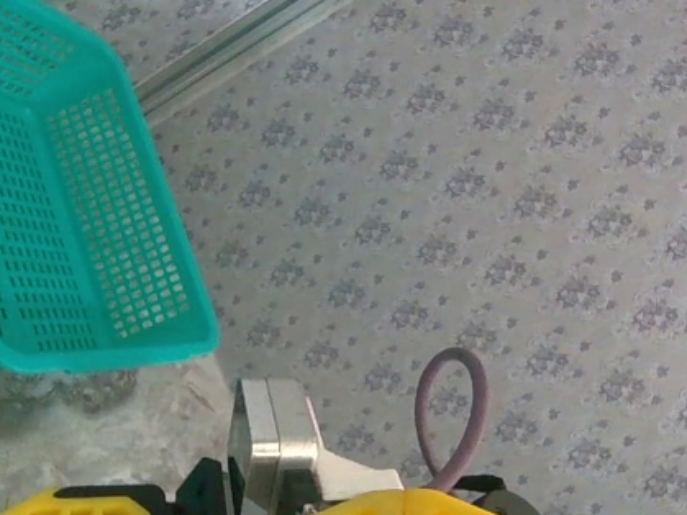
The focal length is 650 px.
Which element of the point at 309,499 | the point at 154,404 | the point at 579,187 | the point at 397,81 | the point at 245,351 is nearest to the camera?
the point at 309,499

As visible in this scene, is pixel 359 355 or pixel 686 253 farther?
pixel 359 355

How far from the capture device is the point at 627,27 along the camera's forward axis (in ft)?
2.32

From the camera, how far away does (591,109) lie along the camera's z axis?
71.9cm

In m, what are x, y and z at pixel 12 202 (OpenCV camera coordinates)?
(-0.307, -0.051, 0.621)

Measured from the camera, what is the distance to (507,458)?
74.1 centimetres

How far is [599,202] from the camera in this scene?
0.71 meters

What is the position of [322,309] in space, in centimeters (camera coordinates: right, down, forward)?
(-2.6, 6.7, 83.4)

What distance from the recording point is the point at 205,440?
713 mm

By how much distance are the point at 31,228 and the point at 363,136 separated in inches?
15.46

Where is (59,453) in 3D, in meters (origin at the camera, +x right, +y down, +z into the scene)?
(-0.235, 0.163, 0.544)

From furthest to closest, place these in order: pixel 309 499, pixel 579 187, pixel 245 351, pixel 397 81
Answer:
1. pixel 245 351
2. pixel 397 81
3. pixel 579 187
4. pixel 309 499

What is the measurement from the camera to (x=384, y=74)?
81.2cm

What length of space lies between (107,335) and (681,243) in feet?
2.00

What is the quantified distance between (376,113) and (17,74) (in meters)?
0.39

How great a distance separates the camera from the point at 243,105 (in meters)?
0.89

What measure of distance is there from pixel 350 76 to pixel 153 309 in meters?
0.39

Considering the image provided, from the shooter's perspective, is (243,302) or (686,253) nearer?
(686,253)

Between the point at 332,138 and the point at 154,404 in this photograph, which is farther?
the point at 332,138

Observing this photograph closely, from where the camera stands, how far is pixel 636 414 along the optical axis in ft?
2.27

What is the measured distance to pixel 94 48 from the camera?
2.215 ft

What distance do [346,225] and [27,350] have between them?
39.9cm

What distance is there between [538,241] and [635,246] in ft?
0.35
